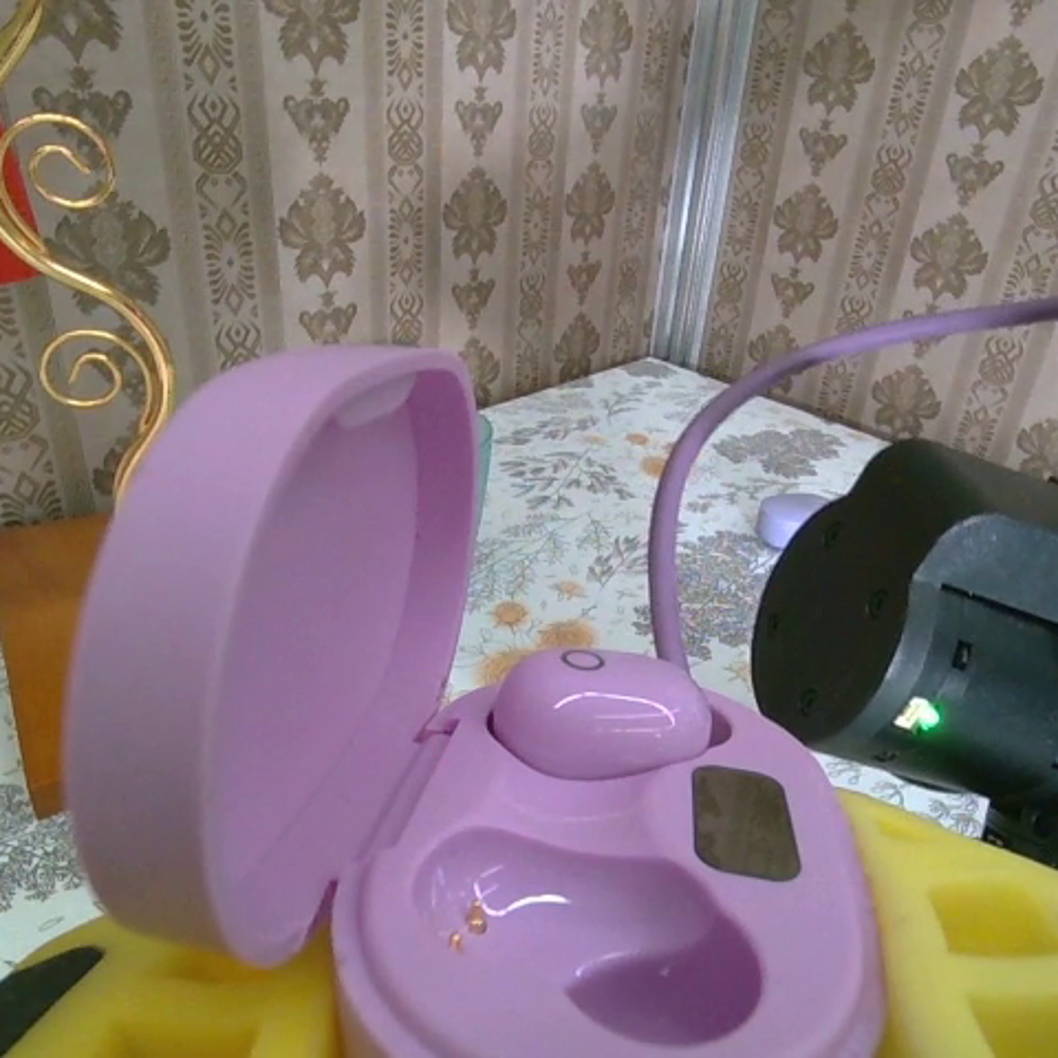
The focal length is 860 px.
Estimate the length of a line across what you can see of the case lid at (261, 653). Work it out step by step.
Real span ~ 3.9 cm
Endpoints: (177, 938), (351, 348)
Span in pixels = sqrt((351 - 177)**2 + (938 - 348)**2) = 615 px
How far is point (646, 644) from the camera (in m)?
0.481
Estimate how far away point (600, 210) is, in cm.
79.3
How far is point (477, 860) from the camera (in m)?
0.064
